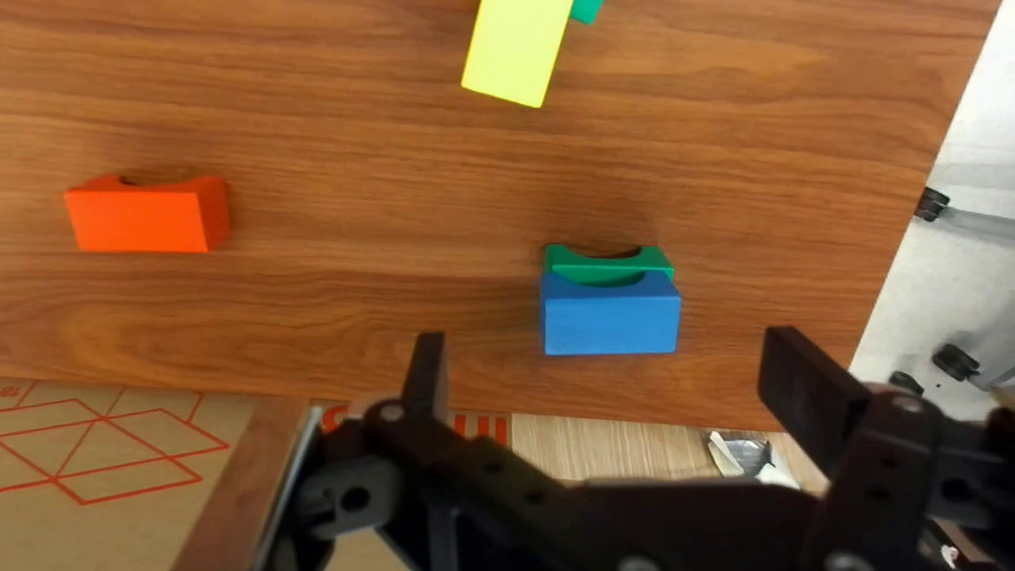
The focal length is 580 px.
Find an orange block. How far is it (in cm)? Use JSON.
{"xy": [143, 220], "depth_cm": 27.4}
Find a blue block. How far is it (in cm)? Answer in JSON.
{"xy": [610, 323], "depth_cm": 27.6}
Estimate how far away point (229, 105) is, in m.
0.28
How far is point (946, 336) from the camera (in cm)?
133.0
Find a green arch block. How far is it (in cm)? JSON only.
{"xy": [607, 262], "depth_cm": 30.0}
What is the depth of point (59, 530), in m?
0.29
